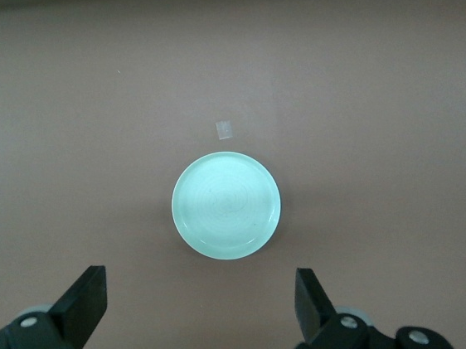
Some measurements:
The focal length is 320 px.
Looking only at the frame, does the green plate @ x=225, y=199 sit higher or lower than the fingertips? Higher
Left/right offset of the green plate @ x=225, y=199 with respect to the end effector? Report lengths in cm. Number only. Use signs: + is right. 1.6
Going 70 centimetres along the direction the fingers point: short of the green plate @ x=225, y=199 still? No
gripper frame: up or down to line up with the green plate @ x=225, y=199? down
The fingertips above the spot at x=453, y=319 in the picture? Yes
